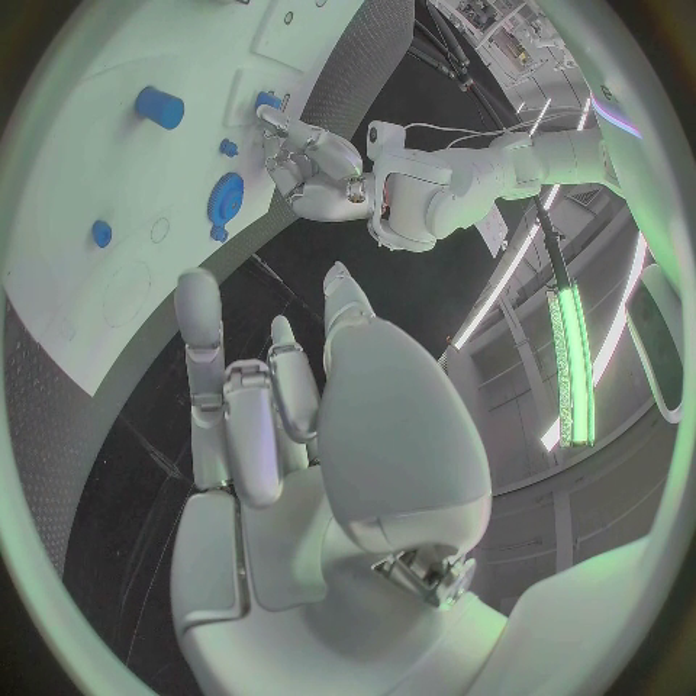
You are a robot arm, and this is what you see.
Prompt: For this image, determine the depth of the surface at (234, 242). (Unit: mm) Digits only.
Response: 320

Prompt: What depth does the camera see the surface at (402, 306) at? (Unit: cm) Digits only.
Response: 110.4

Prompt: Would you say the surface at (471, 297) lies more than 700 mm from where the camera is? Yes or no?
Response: yes

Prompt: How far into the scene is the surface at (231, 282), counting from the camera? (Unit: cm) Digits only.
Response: 85.2

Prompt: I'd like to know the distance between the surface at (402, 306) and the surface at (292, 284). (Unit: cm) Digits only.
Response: 64.4

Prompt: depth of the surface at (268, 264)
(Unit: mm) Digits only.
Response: 1021

